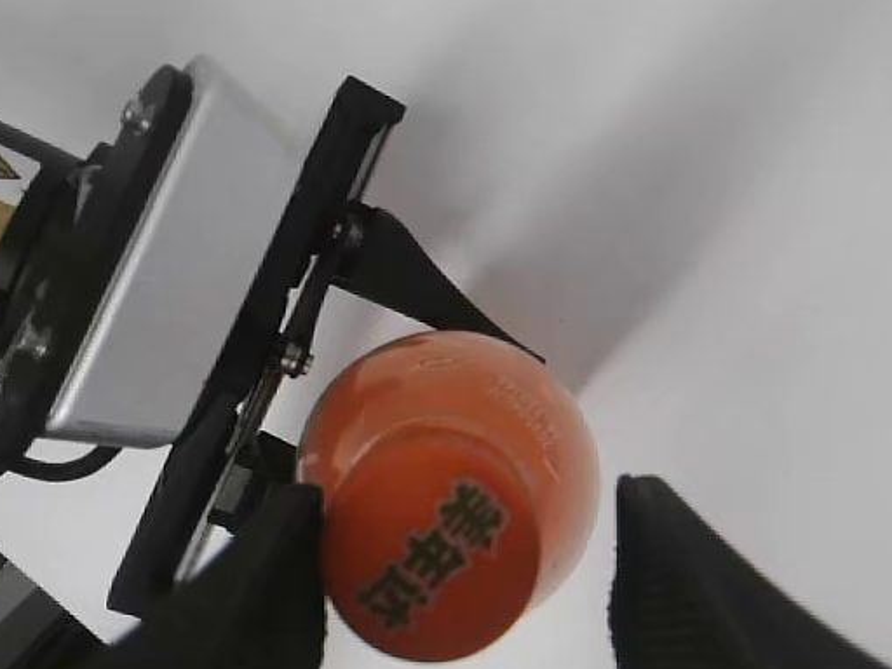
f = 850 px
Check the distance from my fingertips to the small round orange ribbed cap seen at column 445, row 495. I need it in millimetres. roughly 16 mm
